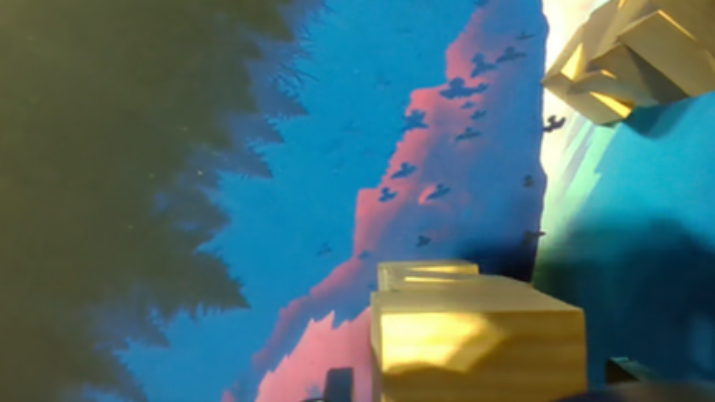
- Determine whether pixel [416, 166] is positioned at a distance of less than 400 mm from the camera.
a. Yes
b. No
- b. No
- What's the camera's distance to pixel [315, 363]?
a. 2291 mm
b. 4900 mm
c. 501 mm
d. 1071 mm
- c. 501 mm
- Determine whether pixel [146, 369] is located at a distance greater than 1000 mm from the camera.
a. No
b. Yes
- a. No
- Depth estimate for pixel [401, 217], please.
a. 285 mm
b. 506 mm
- b. 506 mm
